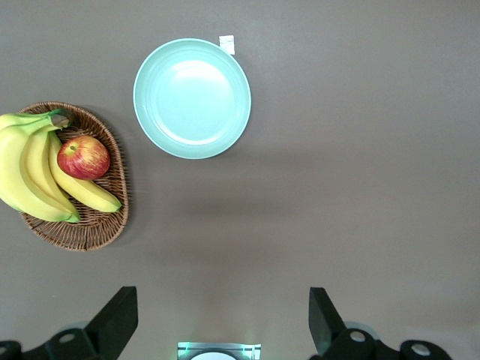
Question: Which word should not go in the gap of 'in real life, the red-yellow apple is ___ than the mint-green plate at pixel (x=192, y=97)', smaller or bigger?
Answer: Bigger

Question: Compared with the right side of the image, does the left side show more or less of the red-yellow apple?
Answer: More

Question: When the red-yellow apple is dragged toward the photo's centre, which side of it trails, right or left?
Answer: Left

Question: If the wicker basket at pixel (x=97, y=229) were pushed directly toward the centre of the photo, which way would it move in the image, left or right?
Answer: Right

